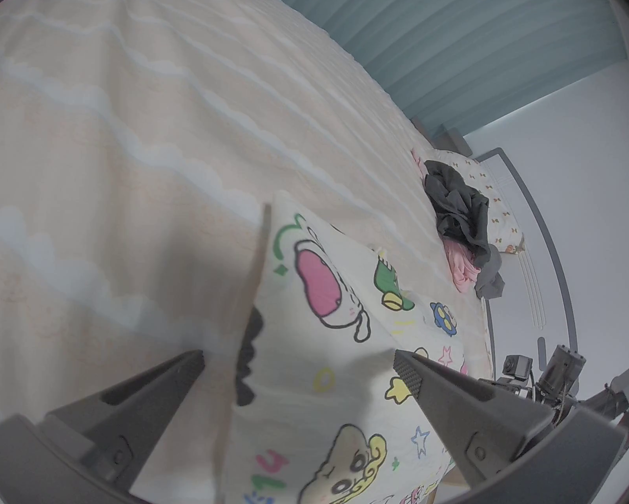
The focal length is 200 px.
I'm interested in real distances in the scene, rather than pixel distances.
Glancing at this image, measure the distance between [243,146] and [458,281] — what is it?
51.5cm

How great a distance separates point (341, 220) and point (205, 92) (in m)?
0.155

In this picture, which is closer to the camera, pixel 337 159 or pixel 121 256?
pixel 121 256

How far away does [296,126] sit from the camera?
0.183m

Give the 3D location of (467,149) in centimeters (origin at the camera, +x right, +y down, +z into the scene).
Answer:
(112.7, -73.7, 119.3)

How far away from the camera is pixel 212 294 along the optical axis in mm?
87

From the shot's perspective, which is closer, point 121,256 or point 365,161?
point 121,256

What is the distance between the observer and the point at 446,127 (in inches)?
52.53

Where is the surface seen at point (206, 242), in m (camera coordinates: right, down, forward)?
(-0.053, -0.005, 0.092)

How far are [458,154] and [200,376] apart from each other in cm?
147.8

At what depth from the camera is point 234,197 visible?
110 mm

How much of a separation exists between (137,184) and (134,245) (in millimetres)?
31

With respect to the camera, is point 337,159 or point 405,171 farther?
point 405,171

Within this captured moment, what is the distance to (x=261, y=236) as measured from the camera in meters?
0.114

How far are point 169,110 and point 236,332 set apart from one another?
141mm

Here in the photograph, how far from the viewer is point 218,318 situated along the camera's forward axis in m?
0.085

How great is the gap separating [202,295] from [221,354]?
0.029 metres

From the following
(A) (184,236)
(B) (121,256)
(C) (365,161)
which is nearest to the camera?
(B) (121,256)

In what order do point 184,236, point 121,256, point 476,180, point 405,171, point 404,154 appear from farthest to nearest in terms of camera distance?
point 476,180 > point 404,154 > point 405,171 > point 184,236 > point 121,256

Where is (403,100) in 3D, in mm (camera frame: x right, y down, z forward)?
(638, -1048, 1159)

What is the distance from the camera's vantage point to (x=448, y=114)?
1.226 metres

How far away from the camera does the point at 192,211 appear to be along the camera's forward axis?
0.298ft

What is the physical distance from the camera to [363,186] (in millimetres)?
234
